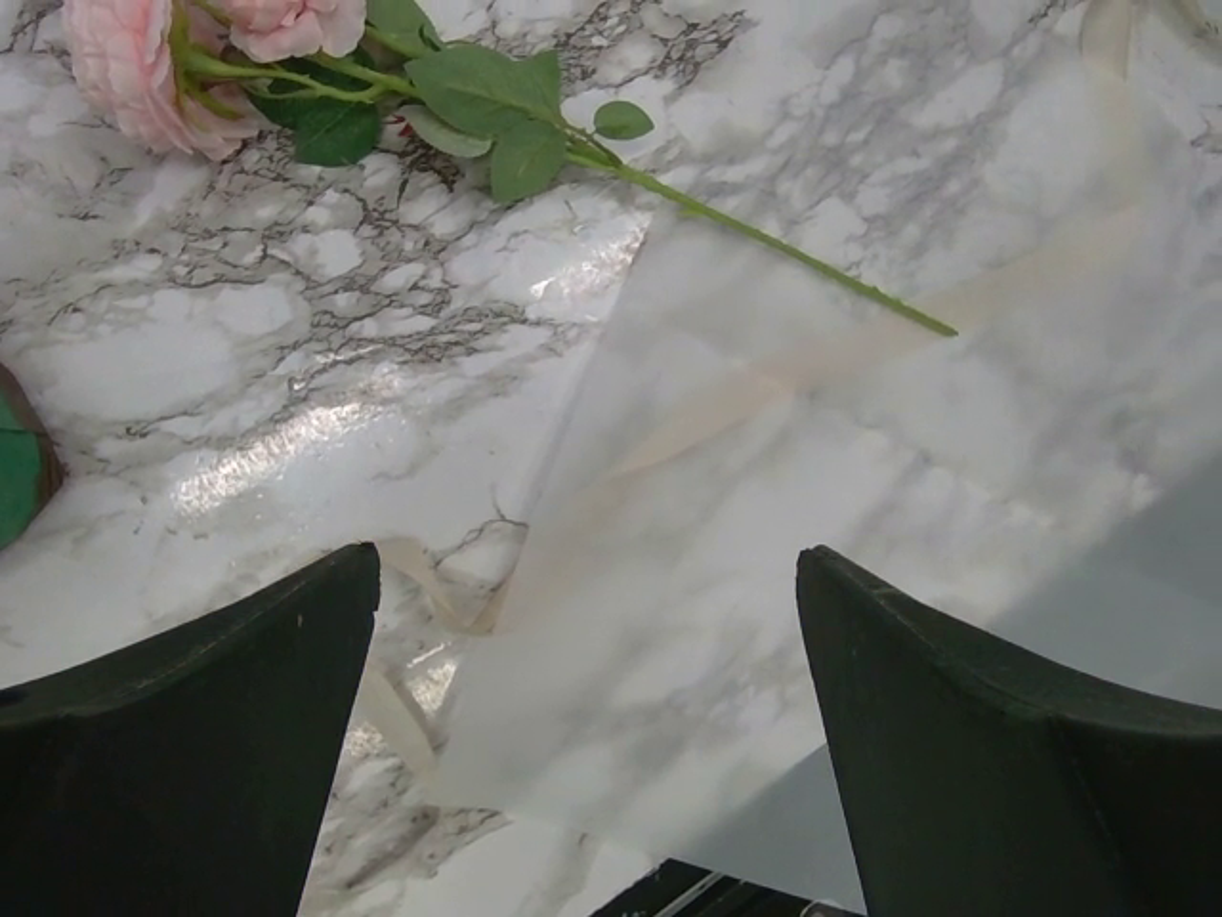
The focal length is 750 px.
Query: What depth would a depth sensor at the camera report for the cream ribbon located at (x=1089, y=243)? Use a full sentence.
Result: Along the camera's viewing axis, the cream ribbon located at (x=1089, y=243) is 47.0 centimeters out.
Query: Would the leaf located at (x=527, y=157) make it through a 4.4 centimeters-wide passage?
Result: Yes
Query: what depth is the leaf located at (x=527, y=157) at
Use a full sentence.
Result: The image puts the leaf located at (x=527, y=157) at a depth of 33.5 centimeters.
